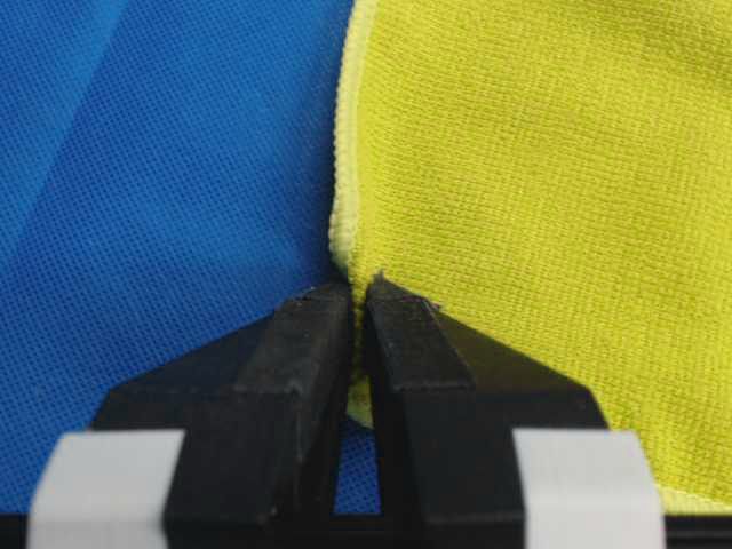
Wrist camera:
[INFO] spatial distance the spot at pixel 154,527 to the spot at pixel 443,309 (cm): 10.7
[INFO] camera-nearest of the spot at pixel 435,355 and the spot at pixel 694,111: spot at pixel 435,355
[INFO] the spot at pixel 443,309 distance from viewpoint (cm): 16.5
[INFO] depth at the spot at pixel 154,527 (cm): 6.7
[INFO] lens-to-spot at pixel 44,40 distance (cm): 15.8
